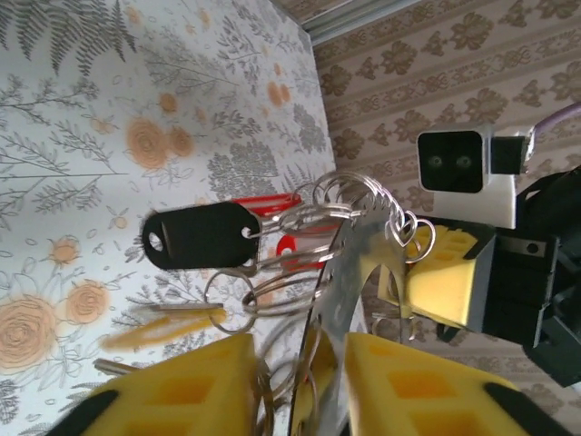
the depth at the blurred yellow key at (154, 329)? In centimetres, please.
28.8 cm.
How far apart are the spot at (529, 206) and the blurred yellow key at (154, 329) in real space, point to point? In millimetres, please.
311 mm.
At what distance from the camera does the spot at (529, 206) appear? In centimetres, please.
26.8 cm.
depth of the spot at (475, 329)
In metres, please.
0.188 m.
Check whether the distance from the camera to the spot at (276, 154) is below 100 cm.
Yes.
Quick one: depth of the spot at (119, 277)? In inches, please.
10.6 in.
